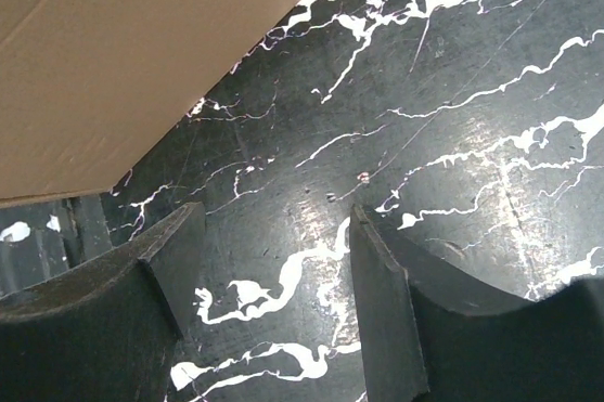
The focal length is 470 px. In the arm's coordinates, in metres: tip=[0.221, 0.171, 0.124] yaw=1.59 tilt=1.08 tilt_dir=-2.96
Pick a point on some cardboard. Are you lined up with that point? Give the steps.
Cardboard: pixel (100, 1)
Spot straight below the gripper: (340, 227)
Error right in the picture ≈ -0.053 m
Error up in the picture ≈ 0.069 m
Picture right, in the arm's axes = (cos(yaw), sin(yaw)) = (cos(1.59), sin(1.59)) = (-0.019, 1.000)
Picture up, in the arm's axes = (-sin(yaw), cos(yaw)) = (-1.000, -0.019)
Move = error right × picture right + error up × picture up = -0.053 × (-0.019, 1.000) + 0.069 × (-1.000, -0.019) = (-0.068, -0.054) m
Target = tip + move = (0.221, 0.171) + (-0.068, -0.054) = (0.153, 0.117) m
Length of the move = √((-0.068)² + (-0.054)²) = 0.087 m
Lined up (within 0.02 m)? 0.087 ≥ 0.02, so no
